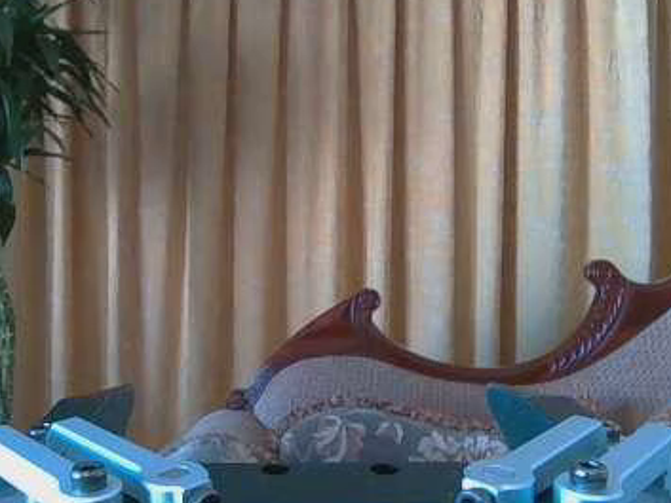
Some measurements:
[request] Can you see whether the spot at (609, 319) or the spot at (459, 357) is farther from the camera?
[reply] spot at (459, 357)
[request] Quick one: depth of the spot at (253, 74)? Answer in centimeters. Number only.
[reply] 239
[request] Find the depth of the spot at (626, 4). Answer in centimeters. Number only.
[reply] 229
